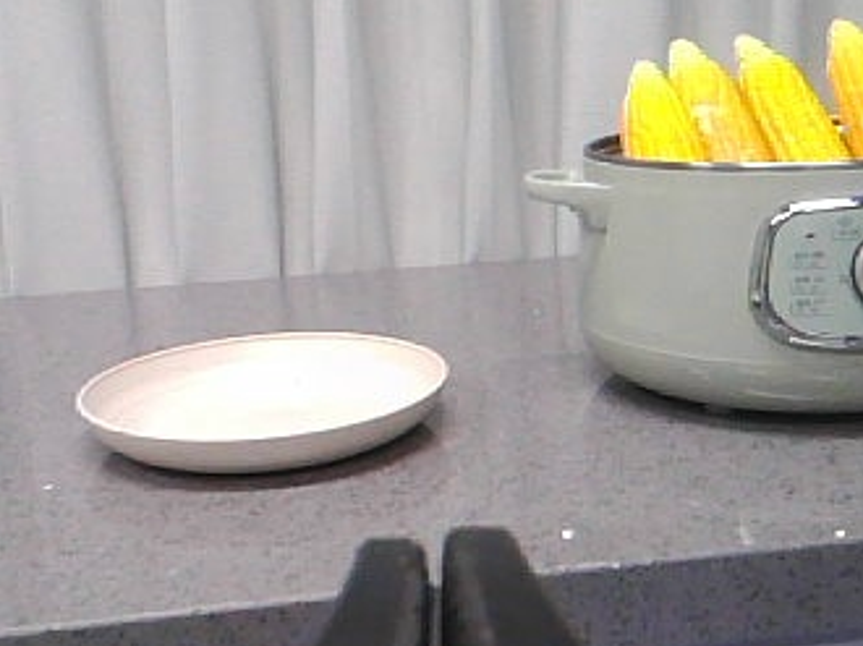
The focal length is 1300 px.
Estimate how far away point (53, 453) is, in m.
0.674
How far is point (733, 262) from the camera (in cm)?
62.6
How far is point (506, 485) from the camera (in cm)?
59.7
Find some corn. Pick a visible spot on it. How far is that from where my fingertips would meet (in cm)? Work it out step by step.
Where the fingertips would meet: pixel (430, 619), depth ≈ 12.0 cm
Corn: pixel (772, 105), depth ≈ 78.1 cm
Forward = object depth - fingertip depth = 78.1 - 12.0 = 66.1 cm
Right of the fingertips ≈ 20.6 cm
Down from the fingertips ≈ -14.3 cm
Total distance = √(forward² + right² + down²) = √(66.1² + 20.6² + (-14.3)²) = 70.7 cm
